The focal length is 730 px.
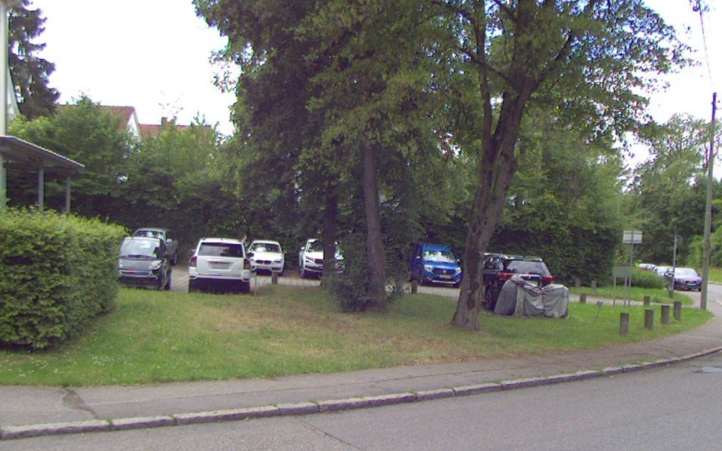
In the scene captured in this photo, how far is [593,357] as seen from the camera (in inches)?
492

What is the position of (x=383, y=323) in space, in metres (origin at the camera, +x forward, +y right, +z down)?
(14.29, 0.42, 1.86)

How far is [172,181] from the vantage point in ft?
118

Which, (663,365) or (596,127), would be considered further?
(596,127)

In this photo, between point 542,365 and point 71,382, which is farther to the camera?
point 542,365

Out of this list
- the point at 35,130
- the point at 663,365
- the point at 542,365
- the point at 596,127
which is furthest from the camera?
the point at 35,130

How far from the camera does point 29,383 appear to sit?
7.58 meters

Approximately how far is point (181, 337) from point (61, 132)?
26.8 meters

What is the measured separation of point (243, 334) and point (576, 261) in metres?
27.3

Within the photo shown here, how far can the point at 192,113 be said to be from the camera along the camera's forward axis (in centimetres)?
3527

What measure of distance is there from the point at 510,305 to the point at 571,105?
22.7 feet

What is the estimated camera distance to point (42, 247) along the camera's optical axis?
29.7ft

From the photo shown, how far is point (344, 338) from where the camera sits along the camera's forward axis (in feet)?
40.0

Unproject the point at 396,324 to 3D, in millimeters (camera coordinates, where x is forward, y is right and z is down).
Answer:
(14379, 699, 1888)

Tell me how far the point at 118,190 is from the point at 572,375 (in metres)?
28.6

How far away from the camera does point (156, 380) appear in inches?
324

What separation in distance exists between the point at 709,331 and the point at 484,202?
22.9 feet

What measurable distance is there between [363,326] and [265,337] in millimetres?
2391

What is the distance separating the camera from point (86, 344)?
9564mm

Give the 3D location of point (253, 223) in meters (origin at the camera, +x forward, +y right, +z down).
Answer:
(35.41, -5.28, -0.10)

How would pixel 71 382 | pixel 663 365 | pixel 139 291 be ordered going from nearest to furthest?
1. pixel 71 382
2. pixel 663 365
3. pixel 139 291

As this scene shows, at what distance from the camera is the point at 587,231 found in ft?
118
